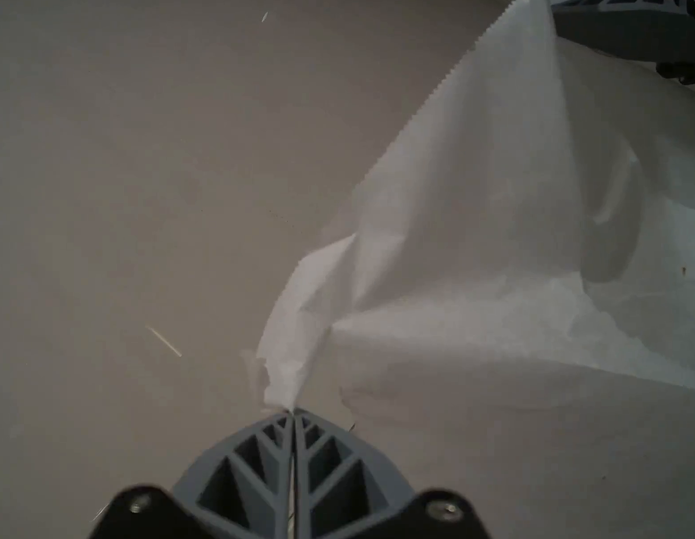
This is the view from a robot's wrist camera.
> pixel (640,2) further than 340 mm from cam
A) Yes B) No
B) No
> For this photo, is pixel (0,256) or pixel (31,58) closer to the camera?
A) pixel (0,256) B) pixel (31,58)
A) pixel (0,256)
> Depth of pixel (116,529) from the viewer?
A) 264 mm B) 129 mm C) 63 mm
C) 63 mm
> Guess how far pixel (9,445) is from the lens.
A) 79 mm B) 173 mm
B) 173 mm
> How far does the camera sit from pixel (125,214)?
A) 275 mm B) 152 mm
A) 275 mm
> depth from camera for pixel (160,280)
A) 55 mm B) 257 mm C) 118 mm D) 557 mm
B) 257 mm
